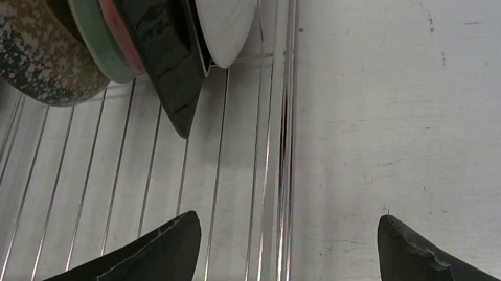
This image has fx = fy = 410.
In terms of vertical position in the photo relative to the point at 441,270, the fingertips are further up.
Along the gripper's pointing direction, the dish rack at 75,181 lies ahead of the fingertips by 14.9 cm.
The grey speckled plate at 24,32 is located 19.0 cm from the end effector's fingertips.
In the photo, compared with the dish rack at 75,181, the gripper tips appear lower.
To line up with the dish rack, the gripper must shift left.
